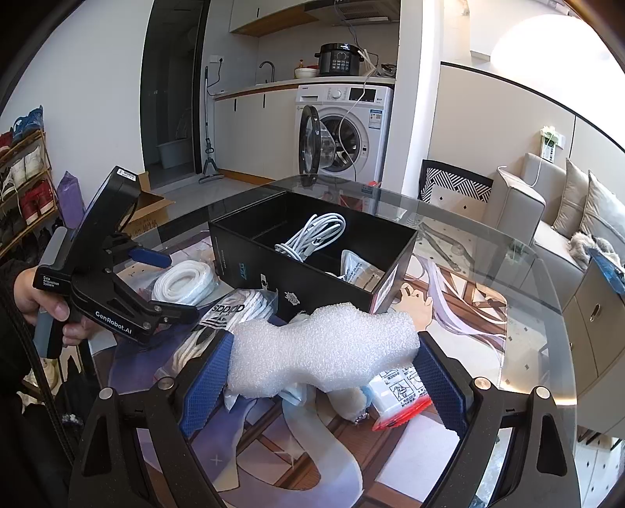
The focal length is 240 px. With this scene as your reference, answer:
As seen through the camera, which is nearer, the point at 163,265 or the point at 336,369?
the point at 336,369

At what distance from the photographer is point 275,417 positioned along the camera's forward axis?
0.472ft

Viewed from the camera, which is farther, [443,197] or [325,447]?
[443,197]

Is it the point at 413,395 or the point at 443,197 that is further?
the point at 443,197

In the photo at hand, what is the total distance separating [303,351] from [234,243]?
139mm

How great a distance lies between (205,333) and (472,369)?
232mm

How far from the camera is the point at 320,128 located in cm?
104.3

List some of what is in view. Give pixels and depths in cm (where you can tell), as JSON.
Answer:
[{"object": "shoe rack", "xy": [24, 176]}, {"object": "sofa", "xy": [547, 219]}, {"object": "small packet", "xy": [360, 269], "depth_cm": 26.2}, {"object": "glass table", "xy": [527, 313]}, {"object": "washing machine", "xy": [344, 133], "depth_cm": 120.3}, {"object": "black box", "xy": [313, 274], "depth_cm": 16.6}]

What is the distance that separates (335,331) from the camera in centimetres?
10.9

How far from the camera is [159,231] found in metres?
0.358

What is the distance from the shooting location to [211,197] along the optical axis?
1.725 meters

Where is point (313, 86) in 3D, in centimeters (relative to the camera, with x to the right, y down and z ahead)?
(-6.3, -111.9, 113.4)

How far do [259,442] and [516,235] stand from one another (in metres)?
1.085

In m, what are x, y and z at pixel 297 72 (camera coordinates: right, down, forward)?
(-0.186, -1.359, 1.217)

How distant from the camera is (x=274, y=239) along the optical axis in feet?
1.001

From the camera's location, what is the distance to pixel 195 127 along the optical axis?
180.6 centimetres

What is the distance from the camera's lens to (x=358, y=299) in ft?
0.503

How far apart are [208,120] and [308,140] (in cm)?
135.0
